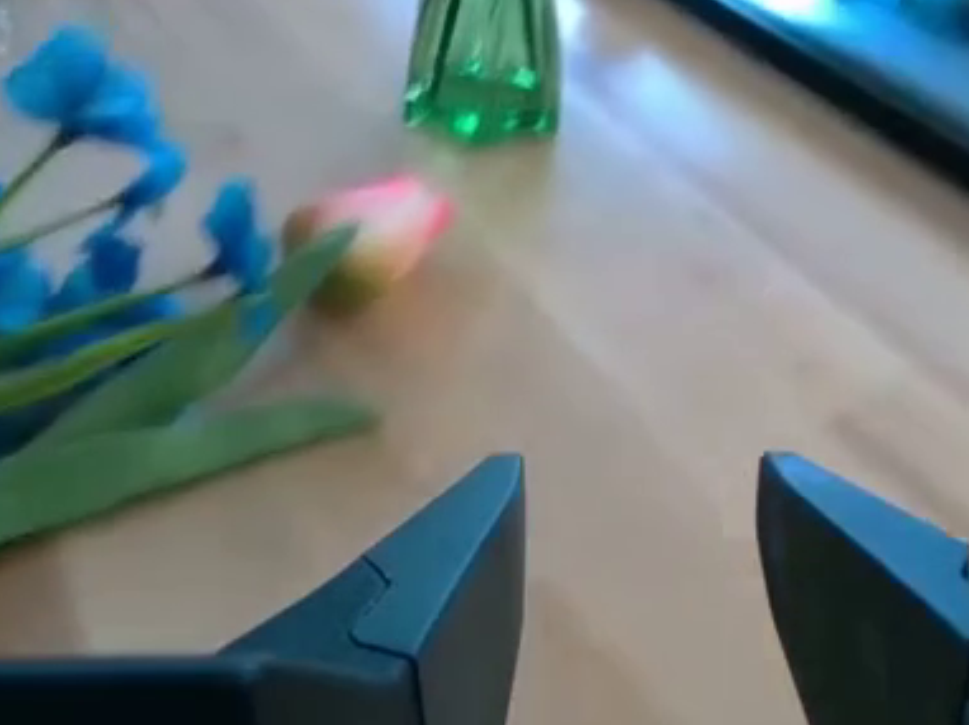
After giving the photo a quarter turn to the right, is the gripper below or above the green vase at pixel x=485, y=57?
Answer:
below
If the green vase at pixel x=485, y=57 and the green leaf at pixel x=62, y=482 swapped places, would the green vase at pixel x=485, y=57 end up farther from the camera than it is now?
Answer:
no
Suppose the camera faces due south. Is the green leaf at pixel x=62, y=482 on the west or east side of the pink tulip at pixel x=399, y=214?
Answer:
east
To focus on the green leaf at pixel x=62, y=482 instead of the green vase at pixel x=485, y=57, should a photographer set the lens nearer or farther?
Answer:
nearer
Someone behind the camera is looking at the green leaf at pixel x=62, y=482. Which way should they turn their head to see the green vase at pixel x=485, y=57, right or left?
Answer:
right
